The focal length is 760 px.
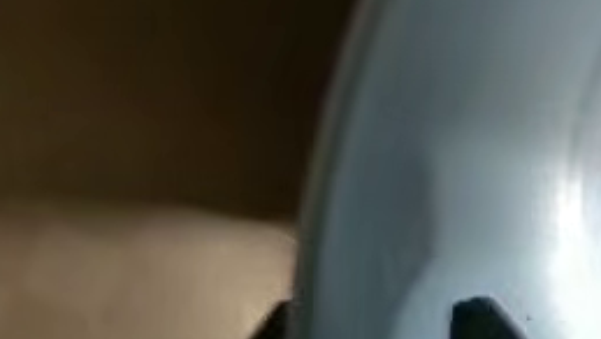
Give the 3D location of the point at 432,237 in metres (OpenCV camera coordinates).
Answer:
(0.018, 0.009, 0.101)

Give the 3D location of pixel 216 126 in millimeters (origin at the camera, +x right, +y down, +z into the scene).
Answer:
(-12, -7, 114)

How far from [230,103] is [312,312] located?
0.036 m

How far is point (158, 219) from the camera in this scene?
11.9 centimetres

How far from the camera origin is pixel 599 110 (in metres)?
0.104

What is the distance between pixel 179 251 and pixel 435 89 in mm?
48

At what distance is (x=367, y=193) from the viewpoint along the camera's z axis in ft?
0.318

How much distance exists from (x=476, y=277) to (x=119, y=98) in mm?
57

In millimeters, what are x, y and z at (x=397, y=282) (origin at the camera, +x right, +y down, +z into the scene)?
(13, 14, 100)

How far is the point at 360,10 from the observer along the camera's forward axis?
105mm

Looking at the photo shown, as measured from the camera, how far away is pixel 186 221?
0.392ft

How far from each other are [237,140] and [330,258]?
1.11 inches

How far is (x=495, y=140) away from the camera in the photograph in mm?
102

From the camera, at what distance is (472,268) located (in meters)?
0.104

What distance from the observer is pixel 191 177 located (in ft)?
0.384

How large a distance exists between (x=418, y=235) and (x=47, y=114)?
0.184 ft

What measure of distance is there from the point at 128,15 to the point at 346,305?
0.050 m

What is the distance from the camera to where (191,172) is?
117mm
